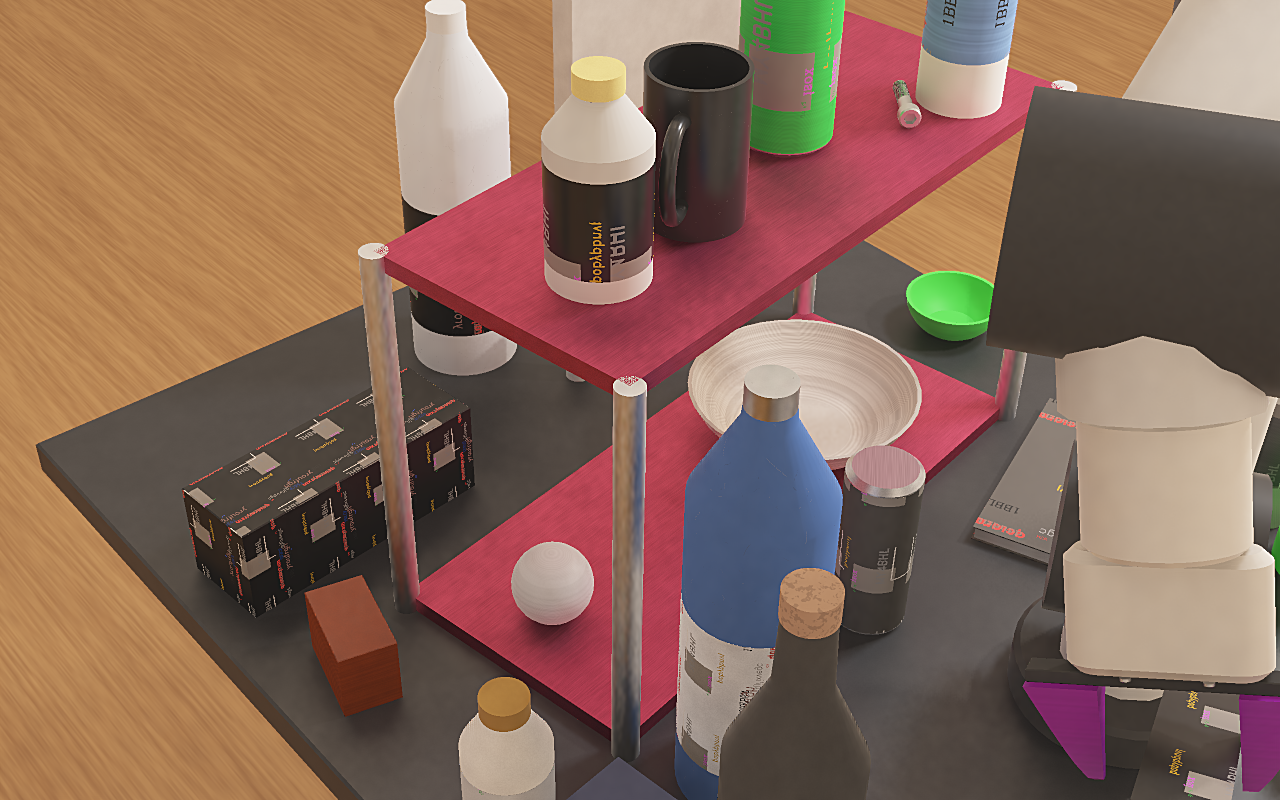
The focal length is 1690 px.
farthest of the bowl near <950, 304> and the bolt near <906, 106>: bowl
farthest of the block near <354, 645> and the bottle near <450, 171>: bottle
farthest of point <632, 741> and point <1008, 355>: point <1008, 355>
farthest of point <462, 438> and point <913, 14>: point <913, 14>
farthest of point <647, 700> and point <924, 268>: point <924, 268>
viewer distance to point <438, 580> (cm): 120
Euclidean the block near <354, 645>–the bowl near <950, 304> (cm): 66
